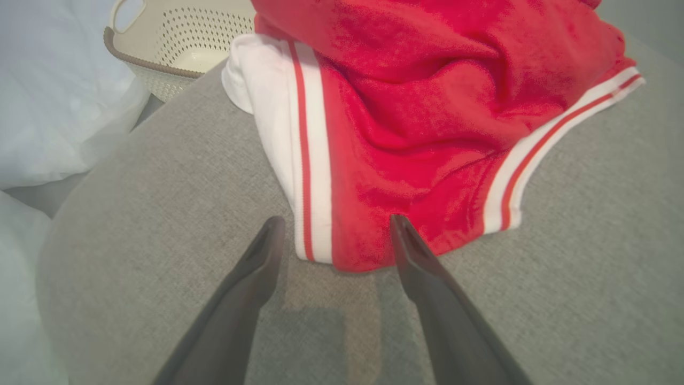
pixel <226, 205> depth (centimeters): 12.5
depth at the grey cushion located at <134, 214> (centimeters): 12.4
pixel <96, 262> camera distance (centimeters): 11.7
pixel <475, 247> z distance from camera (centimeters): 12.2
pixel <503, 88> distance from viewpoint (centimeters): 12.4
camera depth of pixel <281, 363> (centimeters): 10.6
